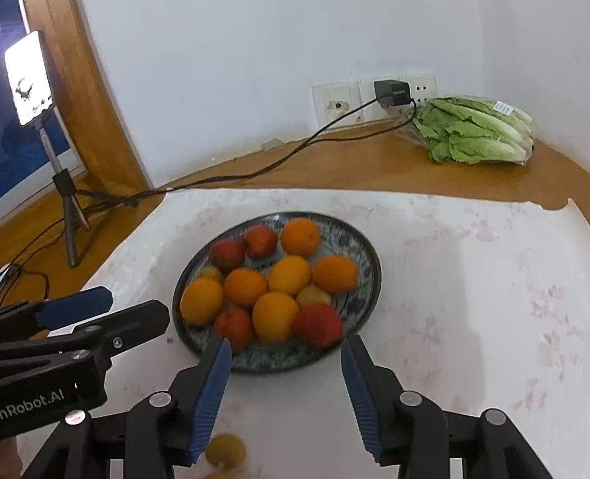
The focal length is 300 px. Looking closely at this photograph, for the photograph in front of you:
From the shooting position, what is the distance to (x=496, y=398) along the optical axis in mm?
140

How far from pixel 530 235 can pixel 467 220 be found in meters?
0.075

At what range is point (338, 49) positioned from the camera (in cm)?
44.9

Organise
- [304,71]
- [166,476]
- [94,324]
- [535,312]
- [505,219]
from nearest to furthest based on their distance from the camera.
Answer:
1. [166,476]
2. [94,324]
3. [535,312]
4. [505,219]
5. [304,71]

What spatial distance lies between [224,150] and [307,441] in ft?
1.564

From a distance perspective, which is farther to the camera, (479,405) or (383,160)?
(383,160)

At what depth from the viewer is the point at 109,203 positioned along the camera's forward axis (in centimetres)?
47.7

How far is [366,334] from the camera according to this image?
20.3 cm

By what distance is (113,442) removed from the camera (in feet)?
0.179

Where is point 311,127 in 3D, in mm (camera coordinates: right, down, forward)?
(31, -207, 523)

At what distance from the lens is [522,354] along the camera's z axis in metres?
0.155

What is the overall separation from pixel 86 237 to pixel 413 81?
26.59 inches

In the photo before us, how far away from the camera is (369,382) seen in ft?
0.268

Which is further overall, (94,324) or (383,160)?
(383,160)

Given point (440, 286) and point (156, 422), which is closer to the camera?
point (156, 422)

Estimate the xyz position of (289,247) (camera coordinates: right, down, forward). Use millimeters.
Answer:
(-5, 7, 256)

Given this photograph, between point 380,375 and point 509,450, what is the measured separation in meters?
0.049

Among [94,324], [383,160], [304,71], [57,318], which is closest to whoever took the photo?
[94,324]

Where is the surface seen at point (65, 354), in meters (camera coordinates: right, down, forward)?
(-0.077, 0.037, 0.072)

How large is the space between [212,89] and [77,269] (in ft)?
1.175

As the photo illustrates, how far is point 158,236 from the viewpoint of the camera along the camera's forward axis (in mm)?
354

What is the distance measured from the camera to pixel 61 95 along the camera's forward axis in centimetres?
33.7

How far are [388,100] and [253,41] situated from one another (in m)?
0.248
